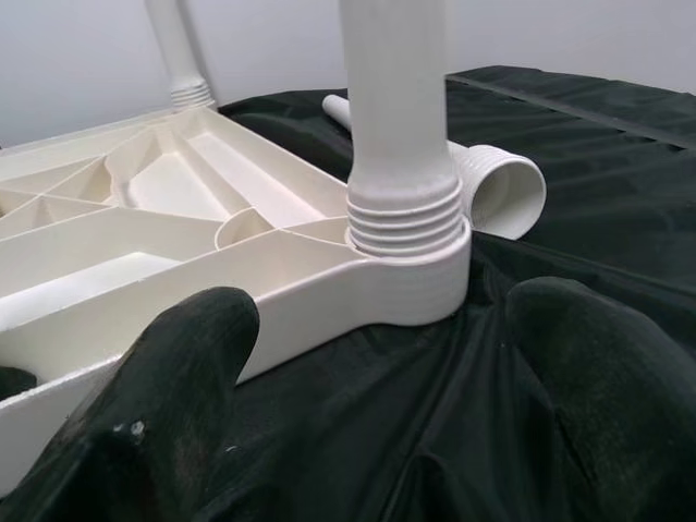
Judging by depth only, is the spot at (472, 415) nearer to the viewer than the spot at (22, 228)? Return a boolean.
Answer: True
quick q: the spot at (678, 422) farther from cam than the spot at (520, 134)? Return a boolean.
Answer: False
distance camera the spot at (61, 206)
[m] Number only.
Answer: 0.29
I want to know how far the spot at (529, 220) is from the camera. [m] Number only.
Answer: 0.23
Depth estimate for the spot at (497, 253), please. [m] Number only.
Answer: 0.21
Tell me how far it is between the spot at (520, 134) and the spot at (678, 422). [m] Number only.
Answer: 0.36
